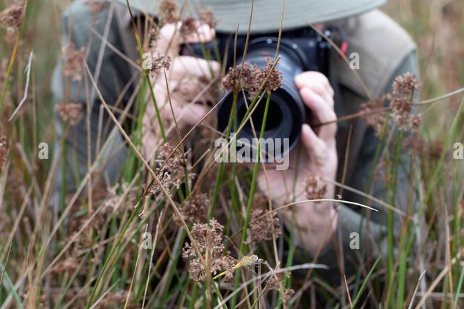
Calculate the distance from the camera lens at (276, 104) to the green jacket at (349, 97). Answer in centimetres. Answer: 32.6cm
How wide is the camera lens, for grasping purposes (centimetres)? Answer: 8.4cm
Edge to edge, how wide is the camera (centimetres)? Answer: 13.6cm
